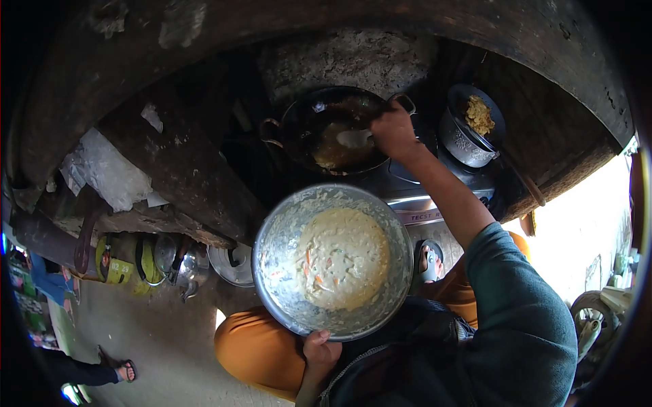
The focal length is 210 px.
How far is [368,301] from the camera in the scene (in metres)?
0.315

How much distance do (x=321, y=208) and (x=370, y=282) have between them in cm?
15.5

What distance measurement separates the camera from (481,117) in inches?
16.47

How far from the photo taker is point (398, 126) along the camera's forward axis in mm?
300

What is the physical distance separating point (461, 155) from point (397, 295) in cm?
42.6

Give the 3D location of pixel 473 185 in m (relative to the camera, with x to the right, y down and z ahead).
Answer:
(0.438, -0.047, 0.504)

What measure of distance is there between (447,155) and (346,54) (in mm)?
444

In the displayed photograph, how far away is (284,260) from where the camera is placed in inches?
13.45

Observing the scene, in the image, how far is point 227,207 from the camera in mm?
262

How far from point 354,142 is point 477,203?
31.5cm

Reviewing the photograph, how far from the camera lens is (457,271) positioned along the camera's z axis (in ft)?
1.081

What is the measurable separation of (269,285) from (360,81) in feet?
2.198

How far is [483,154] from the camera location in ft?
1.393

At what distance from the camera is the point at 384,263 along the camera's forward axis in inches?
13.34

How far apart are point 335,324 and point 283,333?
0.083 meters

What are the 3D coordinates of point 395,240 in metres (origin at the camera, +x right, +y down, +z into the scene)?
(0.117, 0.065, 0.334)

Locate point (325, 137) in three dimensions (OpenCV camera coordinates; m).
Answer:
(0.001, -0.168, 0.532)

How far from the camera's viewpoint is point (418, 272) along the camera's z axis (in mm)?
591
